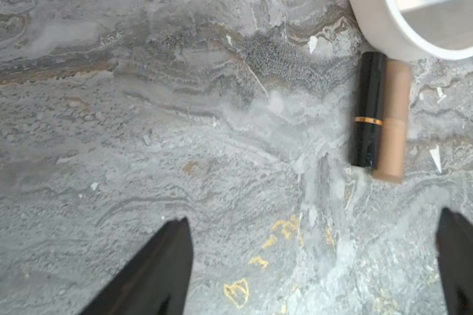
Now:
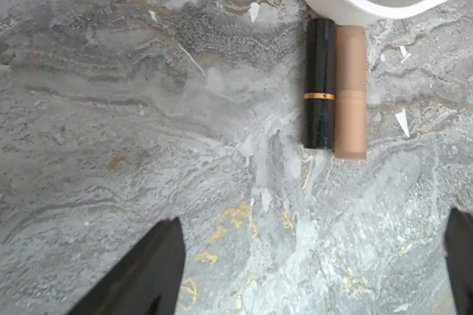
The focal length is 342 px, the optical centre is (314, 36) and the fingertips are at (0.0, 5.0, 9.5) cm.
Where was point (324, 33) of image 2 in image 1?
[377, 64]
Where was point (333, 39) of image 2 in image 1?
[384, 71]
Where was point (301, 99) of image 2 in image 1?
[349, 126]
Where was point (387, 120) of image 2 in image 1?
[423, 154]
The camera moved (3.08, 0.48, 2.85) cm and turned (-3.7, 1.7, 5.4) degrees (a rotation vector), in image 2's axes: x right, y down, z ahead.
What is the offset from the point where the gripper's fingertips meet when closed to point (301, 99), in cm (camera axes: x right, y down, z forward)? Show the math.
Same point in image 1: (349, 126)
Lens distortion: small
Corrected for the turn = (349, 126) rotated by (3.7, -1.7, -5.4) degrees = (345, 99)
Shift in x = 345 - 301 = 44 px
Pixels from centre = 345 - 314 = 31 px
Depth = (focal length × move right - pixels from centre × move ahead) / shift = (342 × 3.08 - 31 × 2.85) / 44 = (1053.36 - 88.35) / 44 = 965.01 / 44 = 21.9 cm
Right of the camera ≈ -0.8 cm
Down from the camera ≈ 3.8 cm
Offset = (right, down, depth) - fingertips = (-0.8, 3.8, 21.9) - (0.0, 5.0, 9.5) = (-0.8, -1.2, 12.4) cm
Would closing now pinch that exact spot? no
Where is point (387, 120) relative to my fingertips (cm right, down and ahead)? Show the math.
Same point in image 1: (423, 154)
Lens distortion: small
Corrected for the turn = (423, 154) rotated by (3.7, -1.7, -5.4) degrees = (419, 119)
Shift in x = 419 - 387 = 32 px
Pixels from centre = 419 - 314 = 105 px
Depth = (focal length × move right - pixels from centre × move ahead) / shift = (342 × 3.08 - 105 × 2.85) / 32 = (1053.36 - 299.25) / 32 = 754.11 / 32 = 23.6 cm
Right of the camera ≈ 5.1 cm
Down from the camera ≈ 5.4 cm
Offset = (right, down, depth) - fingertips = (5.1, 5.4, 23.6) - (0.0, 5.0, 9.5) = (5.1, 0.4, 14.1) cm
Would closing now pinch that exact spot? no
